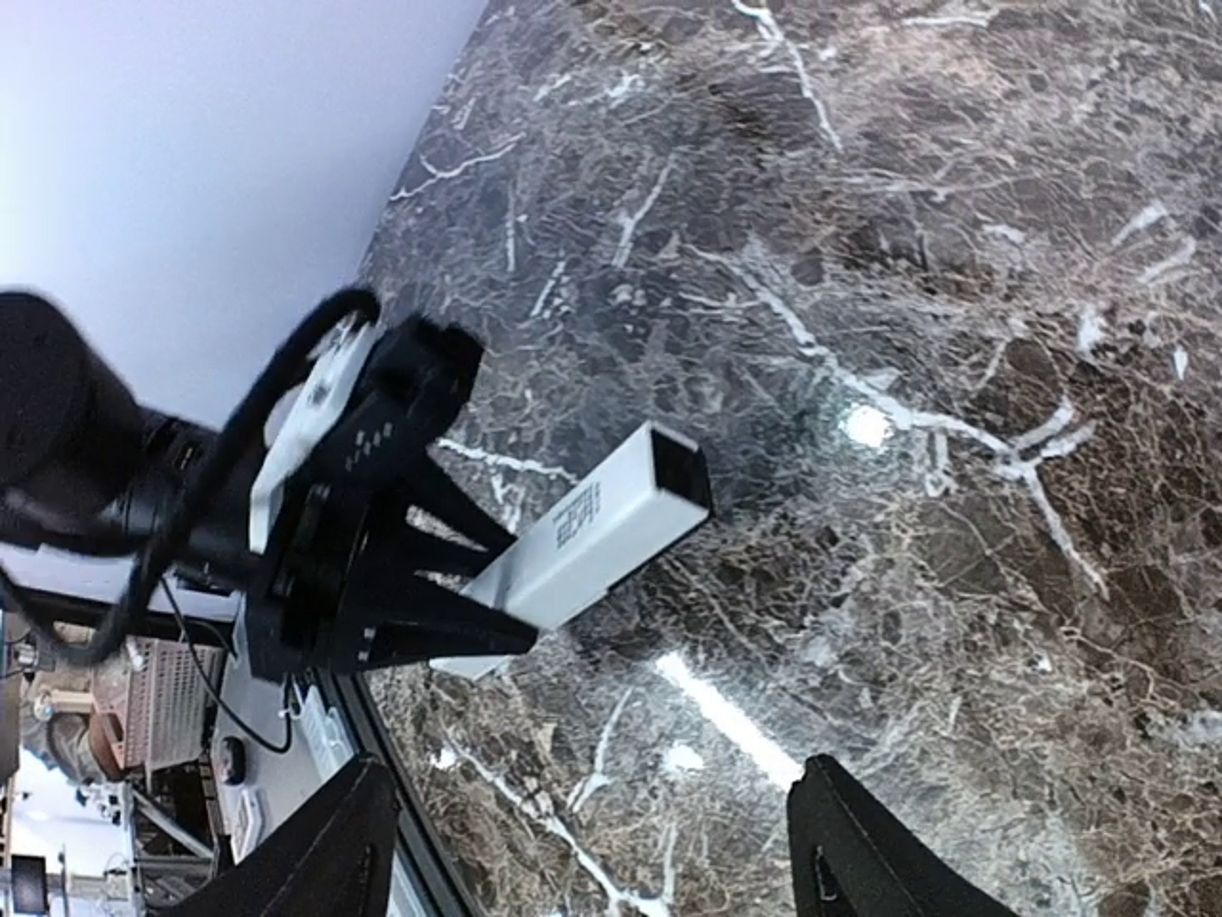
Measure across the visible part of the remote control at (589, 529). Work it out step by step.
Physical span ≈ 3.3 cm
Edge pixels: (564, 501), (630, 574)
Span in the image = sqrt((630 - 564)^2 + (574 - 501)^2) = 98 px
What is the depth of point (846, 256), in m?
0.231
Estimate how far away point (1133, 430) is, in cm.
14.3
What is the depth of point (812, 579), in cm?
21.6
